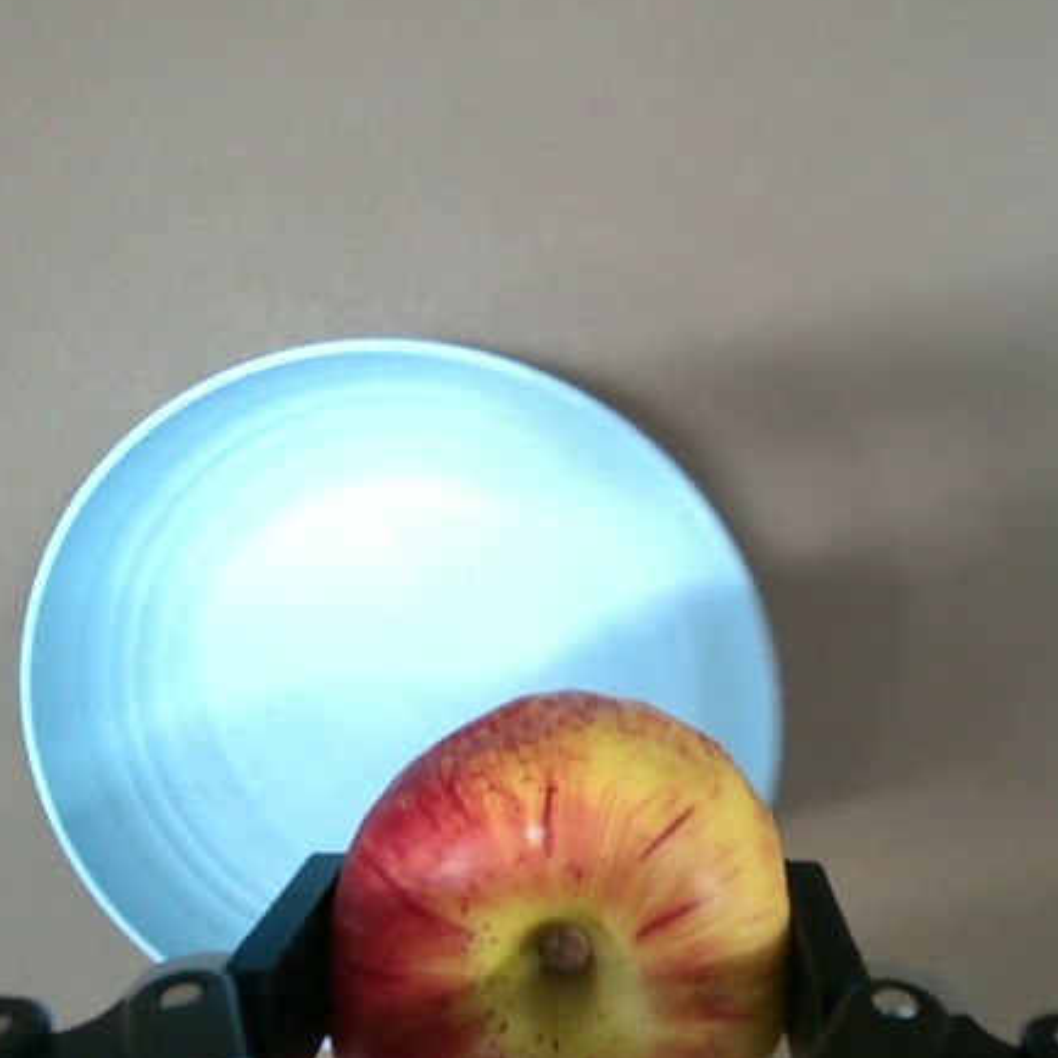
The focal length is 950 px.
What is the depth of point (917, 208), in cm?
24.4
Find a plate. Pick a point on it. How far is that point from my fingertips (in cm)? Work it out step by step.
Where the fingertips would meet: at (565, 933), depth ≈ 16.4 cm
Plate: at (359, 542), depth ≈ 25.8 cm
Forward = object depth - fingertip depth = 25.8 - 16.4 = 9.4 cm
Right of the fingertips ≈ -6.2 cm
Down from the fingertips ≈ -7.1 cm
Distance = sqrt(forward^2 + right^2 + down^2) = sqrt(9.4^2 + (-6.2)^2 + (-7.1)^2) = 13.3 cm
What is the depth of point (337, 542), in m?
0.26
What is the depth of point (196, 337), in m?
0.25
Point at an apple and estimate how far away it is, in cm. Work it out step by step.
Position in the image: (559, 944)
Opposite edges: (332, 921), (786, 921)
Size in pixels = 786 - 332 = 454 px
Real size ≈ 6.3 cm
Depth = focal length * real size / size in pixels = 950 * 6.3 / 454 = 13.2 cm
